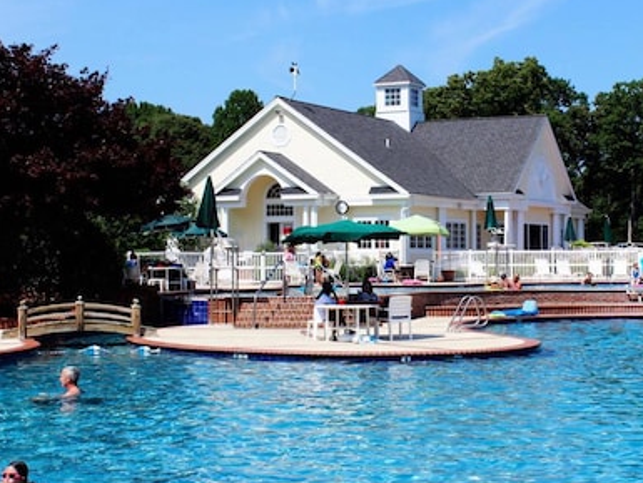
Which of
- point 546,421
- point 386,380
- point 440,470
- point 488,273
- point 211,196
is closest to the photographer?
point 440,470

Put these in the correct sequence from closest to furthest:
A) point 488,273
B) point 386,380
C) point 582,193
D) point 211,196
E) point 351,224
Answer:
point 386,380
point 351,224
point 211,196
point 488,273
point 582,193

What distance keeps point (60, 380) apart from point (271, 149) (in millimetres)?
27129

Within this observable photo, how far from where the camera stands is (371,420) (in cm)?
1360

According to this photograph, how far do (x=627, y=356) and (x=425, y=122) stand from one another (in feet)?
104

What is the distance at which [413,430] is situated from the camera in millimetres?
12887

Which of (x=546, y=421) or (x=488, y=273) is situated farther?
(x=488, y=273)

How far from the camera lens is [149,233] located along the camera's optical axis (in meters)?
38.3

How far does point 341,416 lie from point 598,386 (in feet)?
15.5

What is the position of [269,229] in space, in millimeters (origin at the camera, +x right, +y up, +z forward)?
(-2036, 460, 42484)

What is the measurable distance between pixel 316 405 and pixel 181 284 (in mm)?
19090

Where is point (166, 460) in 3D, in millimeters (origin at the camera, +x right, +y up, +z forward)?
(-1682, -2375, 11696)

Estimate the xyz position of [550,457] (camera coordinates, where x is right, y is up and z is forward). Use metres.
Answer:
(2.45, -2.31, 11.33)

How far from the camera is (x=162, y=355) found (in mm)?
21142

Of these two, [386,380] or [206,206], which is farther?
[206,206]

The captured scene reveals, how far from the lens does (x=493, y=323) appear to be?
2810 centimetres

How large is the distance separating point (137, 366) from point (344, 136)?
2461 centimetres

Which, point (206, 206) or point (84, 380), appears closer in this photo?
point (84, 380)

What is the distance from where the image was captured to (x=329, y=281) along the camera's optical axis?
2272cm

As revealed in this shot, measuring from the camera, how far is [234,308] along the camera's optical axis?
26887 mm

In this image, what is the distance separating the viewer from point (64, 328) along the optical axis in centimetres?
2428

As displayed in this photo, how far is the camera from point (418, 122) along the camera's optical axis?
51.0 metres

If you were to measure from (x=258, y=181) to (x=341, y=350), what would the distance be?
77.0ft
